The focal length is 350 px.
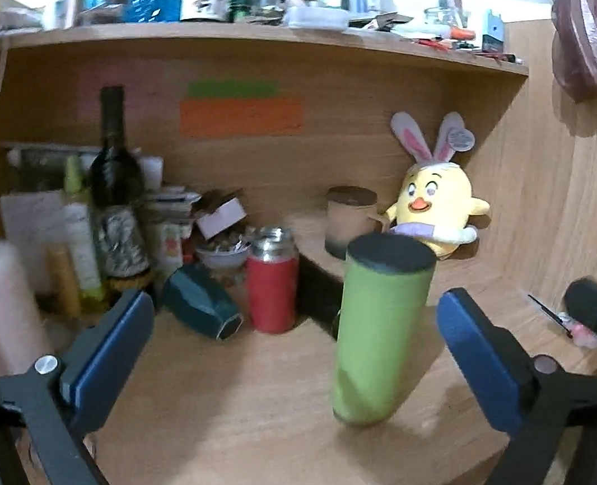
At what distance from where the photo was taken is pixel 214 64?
19.22 inches

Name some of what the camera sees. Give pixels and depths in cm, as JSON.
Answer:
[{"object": "red flask", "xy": [273, 286], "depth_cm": 39.3}]

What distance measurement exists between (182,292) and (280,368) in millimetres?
144

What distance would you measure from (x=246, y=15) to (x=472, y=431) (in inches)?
19.83

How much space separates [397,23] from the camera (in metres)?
0.414

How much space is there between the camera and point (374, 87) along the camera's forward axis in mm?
584

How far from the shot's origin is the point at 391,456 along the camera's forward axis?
10.23 inches

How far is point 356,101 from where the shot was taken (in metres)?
0.587

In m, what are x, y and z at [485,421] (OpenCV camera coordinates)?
(0.189, 0.191, 0.282)

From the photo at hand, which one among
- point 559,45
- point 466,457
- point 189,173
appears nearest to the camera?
point 466,457

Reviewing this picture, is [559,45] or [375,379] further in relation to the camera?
[559,45]

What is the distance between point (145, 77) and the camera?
18.27 inches

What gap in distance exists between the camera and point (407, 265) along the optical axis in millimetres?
221

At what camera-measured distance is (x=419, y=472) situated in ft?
0.787

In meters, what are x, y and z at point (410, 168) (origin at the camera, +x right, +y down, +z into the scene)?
(0.218, -0.140, 0.631)

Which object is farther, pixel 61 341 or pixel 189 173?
pixel 189 173

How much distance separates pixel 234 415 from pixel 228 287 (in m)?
0.246

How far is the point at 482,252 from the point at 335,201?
31.0cm
